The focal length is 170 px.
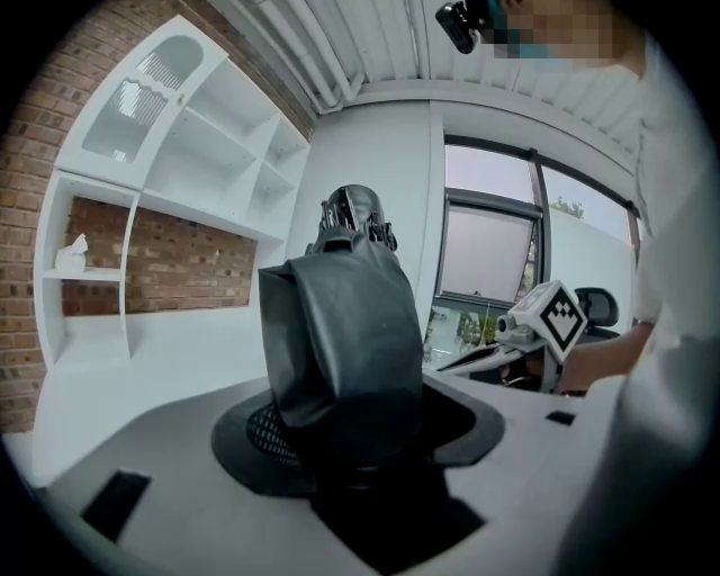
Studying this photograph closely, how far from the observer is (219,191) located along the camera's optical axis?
25.59 inches

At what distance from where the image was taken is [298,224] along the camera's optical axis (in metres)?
1.25

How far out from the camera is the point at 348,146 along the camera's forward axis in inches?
45.00

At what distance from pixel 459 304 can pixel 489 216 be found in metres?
0.80

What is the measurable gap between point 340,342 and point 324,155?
64.44 inches

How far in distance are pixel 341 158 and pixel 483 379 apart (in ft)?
5.08

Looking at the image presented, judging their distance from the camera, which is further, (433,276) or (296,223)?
(296,223)

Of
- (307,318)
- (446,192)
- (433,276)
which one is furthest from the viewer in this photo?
(446,192)

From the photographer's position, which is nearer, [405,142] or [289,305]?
[289,305]

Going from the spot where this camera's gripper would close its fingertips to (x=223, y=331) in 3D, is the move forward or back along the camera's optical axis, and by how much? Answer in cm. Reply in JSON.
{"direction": "forward", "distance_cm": 56.4}

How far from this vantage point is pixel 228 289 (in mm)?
898

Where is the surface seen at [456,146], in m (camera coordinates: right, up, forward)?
(0.904, 1.320, 1.172)

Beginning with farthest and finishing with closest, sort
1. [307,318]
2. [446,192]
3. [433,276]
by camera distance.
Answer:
[446,192] > [433,276] > [307,318]

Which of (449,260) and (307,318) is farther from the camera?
(449,260)

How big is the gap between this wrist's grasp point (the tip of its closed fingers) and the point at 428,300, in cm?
94.0

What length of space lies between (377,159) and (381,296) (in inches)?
54.80

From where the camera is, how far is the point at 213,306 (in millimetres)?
807

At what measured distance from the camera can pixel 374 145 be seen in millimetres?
1081

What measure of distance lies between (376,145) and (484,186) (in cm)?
94.5

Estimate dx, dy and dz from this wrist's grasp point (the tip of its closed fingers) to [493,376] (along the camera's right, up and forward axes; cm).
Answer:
(15.2, -5.1, 4.7)

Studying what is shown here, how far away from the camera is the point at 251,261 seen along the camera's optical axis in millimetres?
1027

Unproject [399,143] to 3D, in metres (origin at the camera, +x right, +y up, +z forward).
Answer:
(0.309, 1.091, 1.024)

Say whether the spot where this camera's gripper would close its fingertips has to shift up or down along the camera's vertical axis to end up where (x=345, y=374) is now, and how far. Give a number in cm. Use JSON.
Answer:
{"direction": "up", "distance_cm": 2.2}

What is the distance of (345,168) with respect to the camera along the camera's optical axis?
3.746ft

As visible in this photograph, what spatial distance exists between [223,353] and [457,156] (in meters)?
2.11

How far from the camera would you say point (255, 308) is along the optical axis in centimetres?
95.4

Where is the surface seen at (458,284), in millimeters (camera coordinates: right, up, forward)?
(783, 38, 1222)
